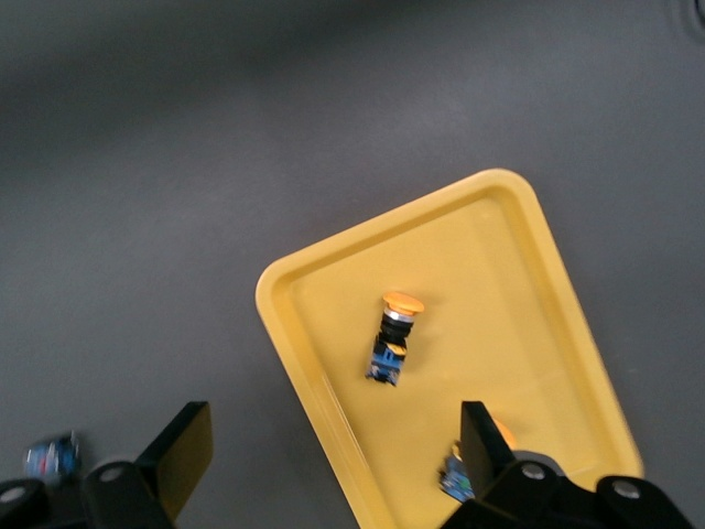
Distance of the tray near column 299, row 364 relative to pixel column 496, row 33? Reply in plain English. The segment joining pixel column 496, row 33 and the tray near column 299, row 364 has a length of 34.9 cm.
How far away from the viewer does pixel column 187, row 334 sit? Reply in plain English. Pixel column 187, row 334 lies at roughly 43.2 cm from the camera.
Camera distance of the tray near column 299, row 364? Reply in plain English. The distance from the camera to the tray near column 299, row 364 comes out to 39.4 cm.
